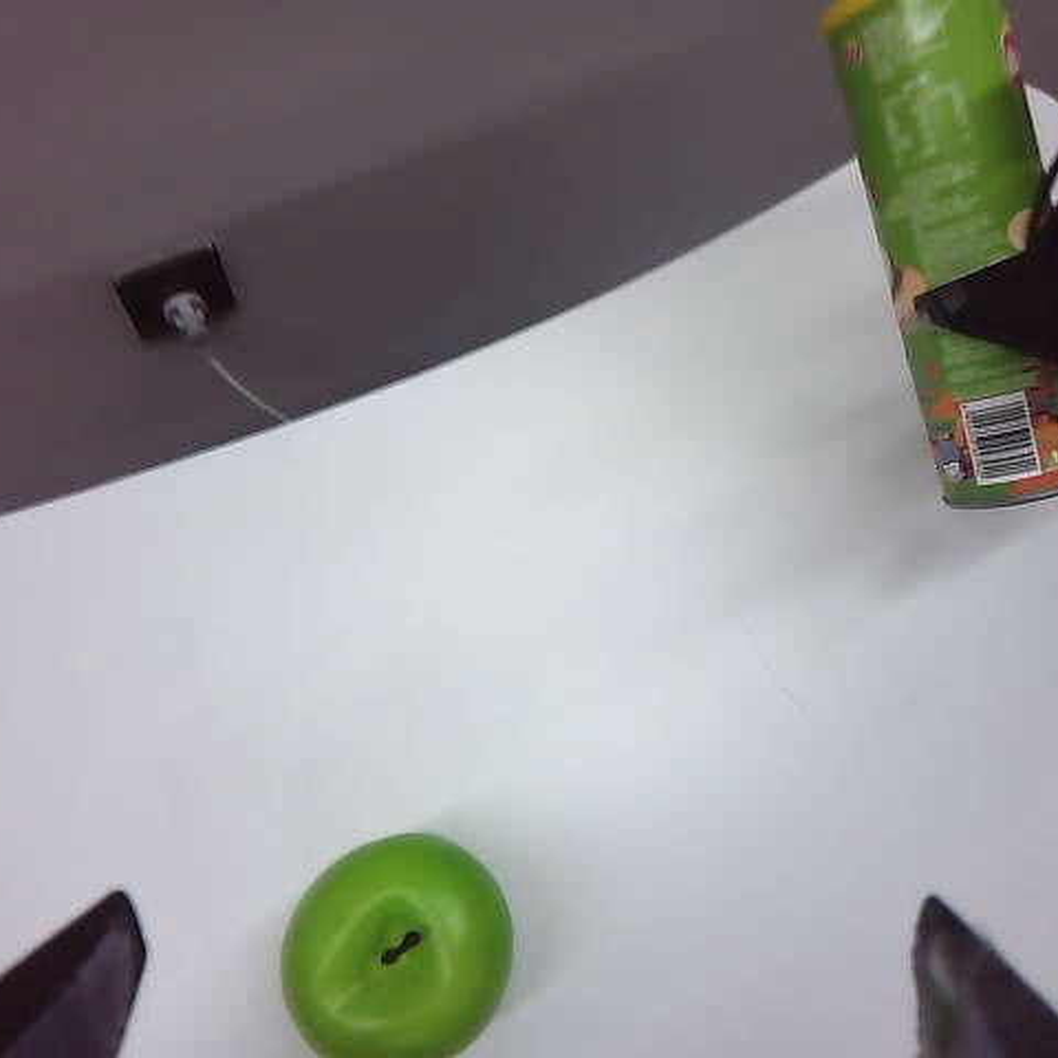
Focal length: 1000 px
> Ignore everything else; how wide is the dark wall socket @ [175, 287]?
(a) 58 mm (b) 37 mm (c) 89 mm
c
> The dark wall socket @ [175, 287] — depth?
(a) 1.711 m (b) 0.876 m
b
